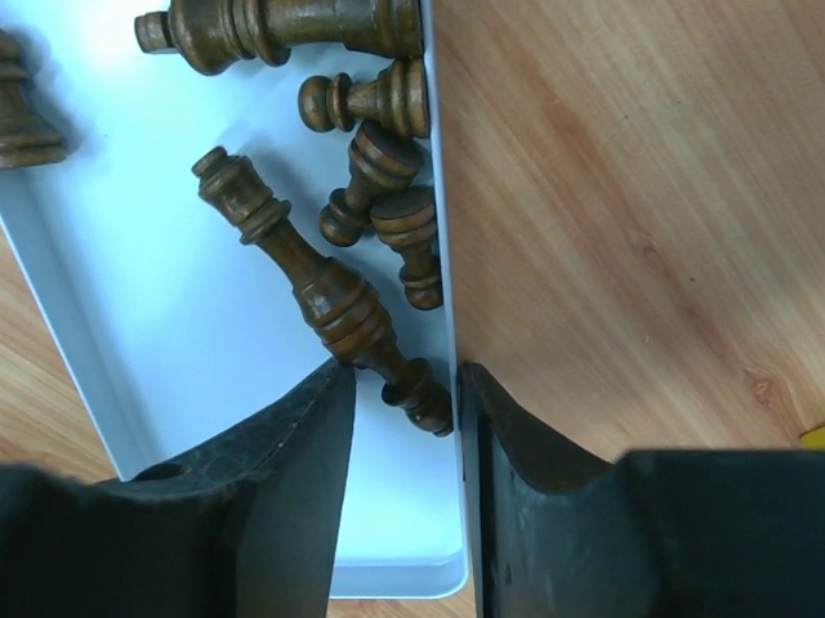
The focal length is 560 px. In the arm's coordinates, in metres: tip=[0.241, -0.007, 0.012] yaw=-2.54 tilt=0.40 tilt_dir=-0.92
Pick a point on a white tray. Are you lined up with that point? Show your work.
White tray: pixel (187, 341)
Going straight down, the gripper lands at: (404, 372)
Error right in the picture ~ -0.059 m
Error up in the picture ~ 0.008 m
Picture right, in the arm's axes = (cos(yaw), sin(yaw)) = (cos(-2.54), sin(-2.54)) = (-0.824, -0.566)
Picture up, in the arm's axes = (-sin(yaw), cos(yaw)) = (0.566, -0.824)
Move = error right * picture right + error up * picture up = -0.059 * (-0.824, -0.566) + 0.008 * (0.566, -0.824) = (0.053, 0.027) m
New position = tip + move = (0.241, -0.007) + (0.053, 0.027) = (0.294, 0.020) m
Length of the move = sqrt(0.053**2 + 0.027**2) = 0.059 m
Lined up (within 0.02 m)? 0.059 >= 0.02, so no
